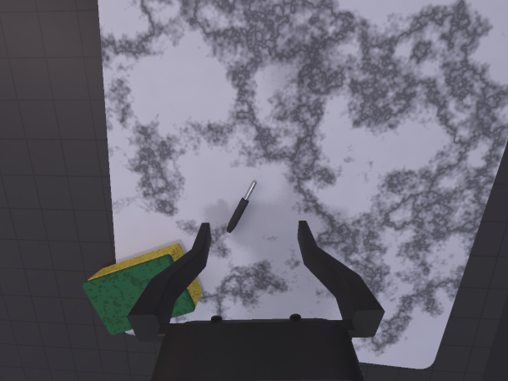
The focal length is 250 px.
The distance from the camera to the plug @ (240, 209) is 0.210 m.
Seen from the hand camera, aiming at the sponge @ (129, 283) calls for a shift down.
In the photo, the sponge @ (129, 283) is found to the left of the gripper.
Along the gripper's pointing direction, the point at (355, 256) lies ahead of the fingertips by 0.019 m.
